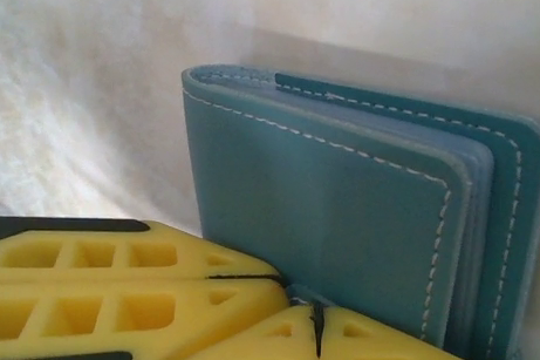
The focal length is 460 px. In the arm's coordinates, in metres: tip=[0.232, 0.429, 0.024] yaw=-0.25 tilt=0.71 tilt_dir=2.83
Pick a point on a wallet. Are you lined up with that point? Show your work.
Wallet: pixel (395, 206)
Where the gripper would land if lowered straight down: (371, 287)
Error right in the image ≈ 0.012 m
Error up in the image ≈ 0.032 m
Image right, in the arm's axes = (cos(yaw), sin(yaw)) = (cos(-0.25), sin(-0.25)) = (0.969, -0.247)
Image up, in the arm's axes = (-sin(yaw), cos(yaw)) = (0.247, 0.969)
Move = error right * image right + error up * image up = 0.012 * (0.969, -0.247) + 0.032 * (0.247, 0.969) = (0.020, 0.028) m
Goal = tip + move = (0.232, 0.429) + (0.020, 0.028) = (0.252, 0.457) m
Length of the move = sqrt(0.020^2 + 0.028^2) = 0.034 m
Lined up (within 0.02 m)? 0.034 >= 0.02, so no
